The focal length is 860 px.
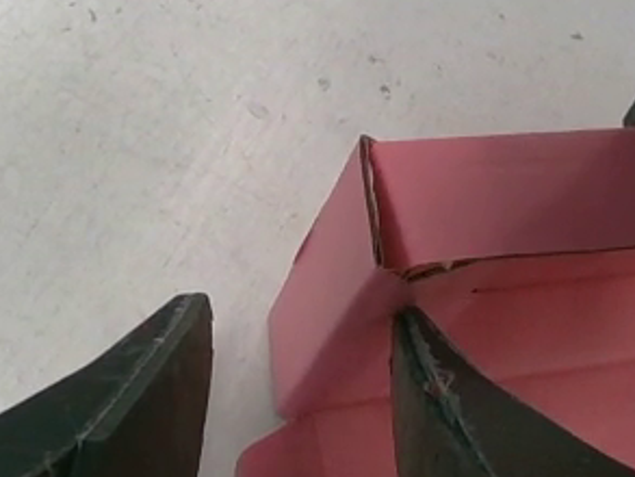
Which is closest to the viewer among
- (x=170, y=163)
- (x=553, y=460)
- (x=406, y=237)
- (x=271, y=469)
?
(x=553, y=460)

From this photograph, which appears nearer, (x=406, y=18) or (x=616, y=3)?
(x=406, y=18)

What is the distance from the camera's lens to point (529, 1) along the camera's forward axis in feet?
0.885

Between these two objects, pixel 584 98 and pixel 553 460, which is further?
pixel 584 98

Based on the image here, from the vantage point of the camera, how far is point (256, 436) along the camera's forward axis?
0.646 feet

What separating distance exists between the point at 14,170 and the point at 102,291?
3.7cm

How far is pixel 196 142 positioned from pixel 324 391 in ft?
0.247

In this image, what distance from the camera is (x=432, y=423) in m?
0.092

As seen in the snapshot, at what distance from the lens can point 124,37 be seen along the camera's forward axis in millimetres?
228

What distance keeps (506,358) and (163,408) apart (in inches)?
4.56

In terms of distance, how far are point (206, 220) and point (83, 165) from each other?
0.109 ft

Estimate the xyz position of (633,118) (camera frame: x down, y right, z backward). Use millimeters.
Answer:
(-23, 61, -162)

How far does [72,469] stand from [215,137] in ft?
0.504

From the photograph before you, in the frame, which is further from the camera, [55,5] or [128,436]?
[55,5]

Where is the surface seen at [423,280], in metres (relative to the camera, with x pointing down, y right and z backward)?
(0.007, 0.017, -0.140)

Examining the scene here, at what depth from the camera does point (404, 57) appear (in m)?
0.249

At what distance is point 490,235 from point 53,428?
7.7cm

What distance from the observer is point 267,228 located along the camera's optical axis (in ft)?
0.712

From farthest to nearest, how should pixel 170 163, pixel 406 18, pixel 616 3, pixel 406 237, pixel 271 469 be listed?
1. pixel 616 3
2. pixel 406 18
3. pixel 170 163
4. pixel 271 469
5. pixel 406 237

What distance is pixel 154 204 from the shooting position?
21.2 cm

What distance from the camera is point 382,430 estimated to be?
0.201 meters

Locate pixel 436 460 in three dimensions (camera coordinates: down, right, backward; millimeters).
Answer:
(21, 11, -80)

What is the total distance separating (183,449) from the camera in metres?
0.124
